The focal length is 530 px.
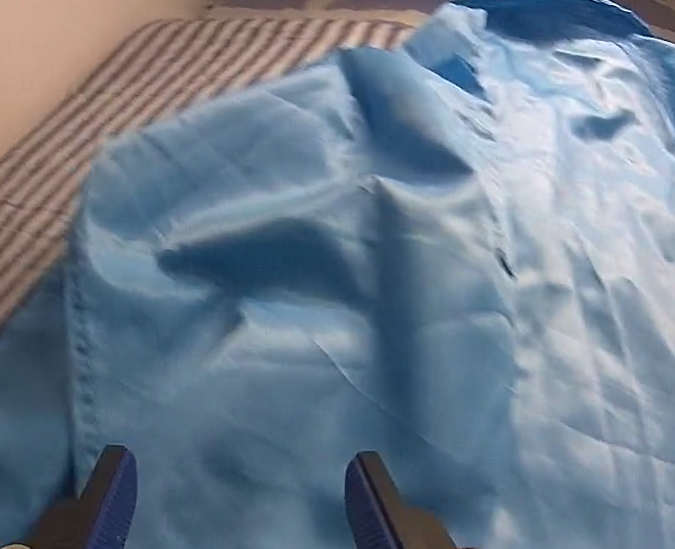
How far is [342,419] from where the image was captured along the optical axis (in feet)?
0.659

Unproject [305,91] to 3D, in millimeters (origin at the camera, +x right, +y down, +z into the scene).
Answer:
(-17, -116, 322)

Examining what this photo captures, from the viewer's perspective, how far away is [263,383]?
21.2cm

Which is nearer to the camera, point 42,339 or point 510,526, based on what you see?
point 510,526

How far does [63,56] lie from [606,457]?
0.548 meters

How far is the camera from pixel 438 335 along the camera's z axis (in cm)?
21.5

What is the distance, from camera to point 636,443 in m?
0.188

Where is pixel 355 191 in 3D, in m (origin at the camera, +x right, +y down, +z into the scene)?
(0.009, -0.042, 0.263)

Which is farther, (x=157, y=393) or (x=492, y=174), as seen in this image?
(x=492, y=174)

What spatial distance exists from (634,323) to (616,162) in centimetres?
12.8

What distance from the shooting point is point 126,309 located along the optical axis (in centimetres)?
22.8

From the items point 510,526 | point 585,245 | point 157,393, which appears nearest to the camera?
point 510,526

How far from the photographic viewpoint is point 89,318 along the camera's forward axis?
0.735 ft

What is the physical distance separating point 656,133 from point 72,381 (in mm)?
386

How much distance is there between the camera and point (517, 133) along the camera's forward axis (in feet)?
1.068

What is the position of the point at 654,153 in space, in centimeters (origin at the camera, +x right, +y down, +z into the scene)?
(21.6, -8.3, 30.3)

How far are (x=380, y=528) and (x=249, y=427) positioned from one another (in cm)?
12.5

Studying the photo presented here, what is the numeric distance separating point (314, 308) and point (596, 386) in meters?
0.131

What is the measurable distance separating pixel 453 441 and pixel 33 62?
1.591 feet

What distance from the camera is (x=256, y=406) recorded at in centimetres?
20.7

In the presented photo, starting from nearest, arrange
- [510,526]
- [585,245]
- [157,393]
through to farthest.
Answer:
[510,526] → [157,393] → [585,245]

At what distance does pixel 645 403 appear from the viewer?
19.9 cm
